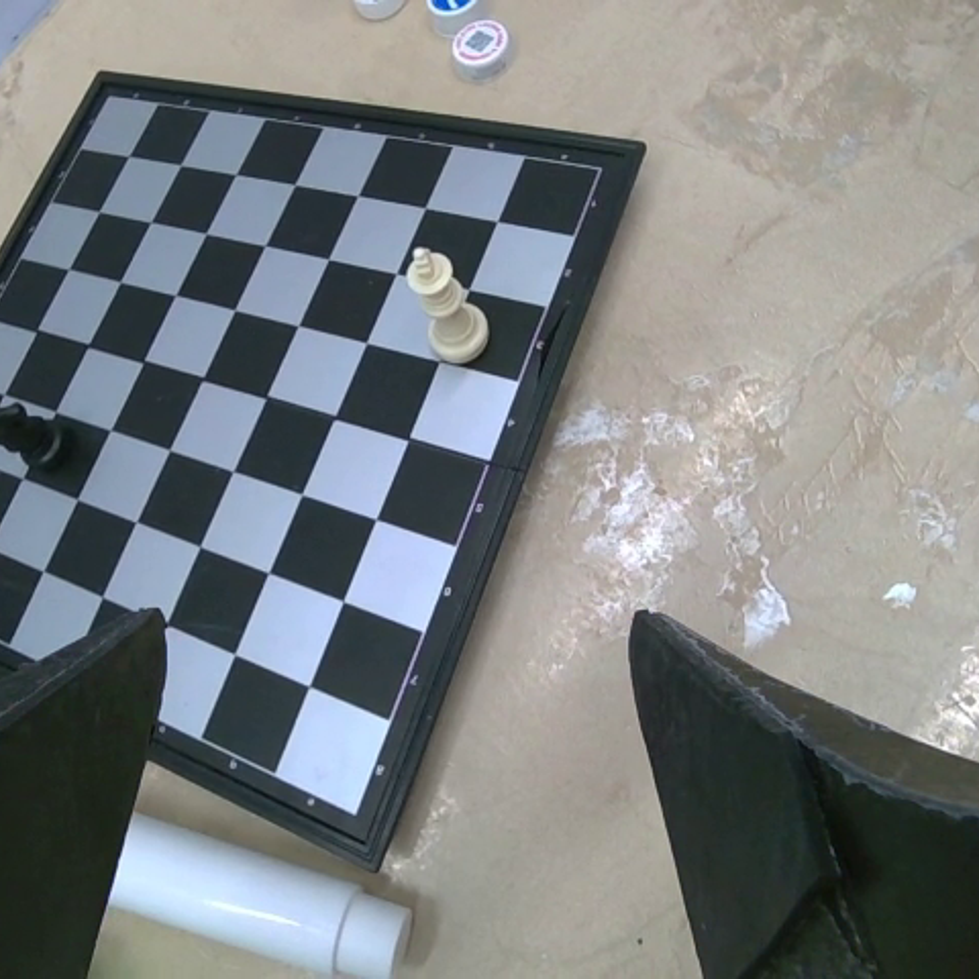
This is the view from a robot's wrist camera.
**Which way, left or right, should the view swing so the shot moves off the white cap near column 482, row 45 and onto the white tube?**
left

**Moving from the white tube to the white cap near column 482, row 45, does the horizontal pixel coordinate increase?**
yes

